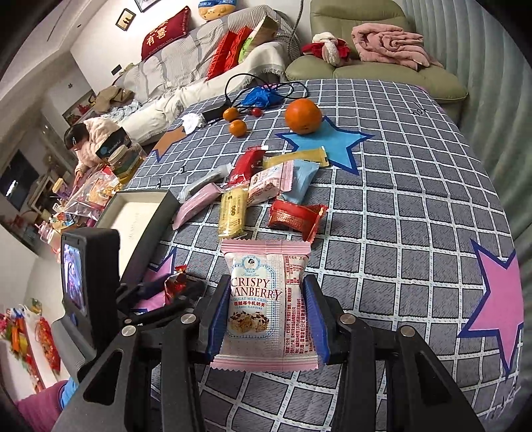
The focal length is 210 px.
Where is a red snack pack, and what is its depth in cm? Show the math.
Location: (303, 219)
Opposite edges: (271, 205), (318, 224)
Apparent span = √((318 - 271)² + (224 - 205)²) = 51 px
Real span ≈ 5.6 cm
Depth = focal length × real span / apparent span = 210 × 5.6 / 51 = 23.1 cm
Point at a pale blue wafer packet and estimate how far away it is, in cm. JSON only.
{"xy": [305, 170], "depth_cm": 25.9}
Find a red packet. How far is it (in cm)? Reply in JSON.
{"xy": [176, 282], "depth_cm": 21.3}
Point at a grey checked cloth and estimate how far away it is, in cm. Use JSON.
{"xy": [392, 252], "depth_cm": 18.8}
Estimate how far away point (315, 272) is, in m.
0.203
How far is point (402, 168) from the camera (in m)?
0.238
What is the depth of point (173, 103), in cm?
118.6
